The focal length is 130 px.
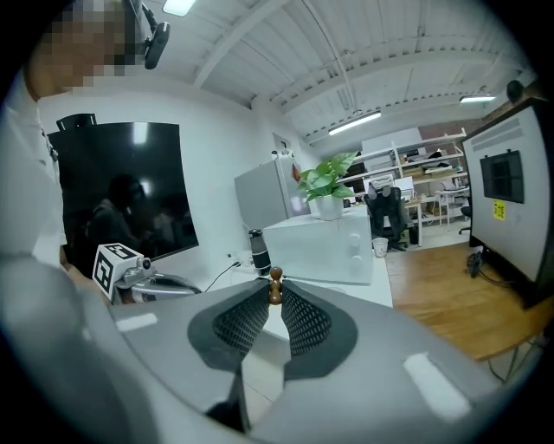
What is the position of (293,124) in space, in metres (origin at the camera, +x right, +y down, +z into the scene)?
(0.310, -1.920, 2.298)

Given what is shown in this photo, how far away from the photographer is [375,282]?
15.30 inches

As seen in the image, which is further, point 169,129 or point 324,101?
point 324,101

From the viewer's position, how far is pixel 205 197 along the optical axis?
1056mm

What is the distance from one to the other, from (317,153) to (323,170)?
4210 millimetres

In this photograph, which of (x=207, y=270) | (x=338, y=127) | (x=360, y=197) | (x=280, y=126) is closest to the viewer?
(x=207, y=270)

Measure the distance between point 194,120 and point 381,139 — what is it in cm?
460.8

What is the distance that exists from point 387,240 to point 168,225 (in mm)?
1034

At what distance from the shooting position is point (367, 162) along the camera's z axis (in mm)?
3674

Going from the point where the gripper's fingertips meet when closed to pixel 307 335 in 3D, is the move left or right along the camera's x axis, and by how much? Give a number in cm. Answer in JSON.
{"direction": "right", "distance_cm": 2.7}

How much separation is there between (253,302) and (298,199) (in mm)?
1091

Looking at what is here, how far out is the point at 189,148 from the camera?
0.950 meters

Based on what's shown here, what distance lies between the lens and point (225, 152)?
4.093 ft

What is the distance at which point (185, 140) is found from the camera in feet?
3.028

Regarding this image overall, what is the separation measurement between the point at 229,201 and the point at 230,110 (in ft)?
4.051

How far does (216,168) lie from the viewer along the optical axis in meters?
1.162

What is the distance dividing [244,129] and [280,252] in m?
1.660

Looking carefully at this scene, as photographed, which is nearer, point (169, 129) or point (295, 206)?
point (169, 129)

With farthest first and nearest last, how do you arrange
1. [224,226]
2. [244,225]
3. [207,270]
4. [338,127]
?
1. [338,127]
2. [244,225]
3. [224,226]
4. [207,270]

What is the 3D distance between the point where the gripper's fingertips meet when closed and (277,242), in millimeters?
494

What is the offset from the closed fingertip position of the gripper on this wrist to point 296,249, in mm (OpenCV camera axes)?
(86, 73, 434)

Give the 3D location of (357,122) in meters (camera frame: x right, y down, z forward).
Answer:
(1.651, -2.012, 2.105)

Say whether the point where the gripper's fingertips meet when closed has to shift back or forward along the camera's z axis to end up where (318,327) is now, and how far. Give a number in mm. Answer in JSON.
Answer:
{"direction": "back", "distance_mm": 44}

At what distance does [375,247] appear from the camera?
528 millimetres

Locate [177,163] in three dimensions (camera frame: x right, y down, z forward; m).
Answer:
(-0.531, -0.298, 0.566)

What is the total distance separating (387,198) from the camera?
1.438 meters

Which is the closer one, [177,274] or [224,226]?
[177,274]
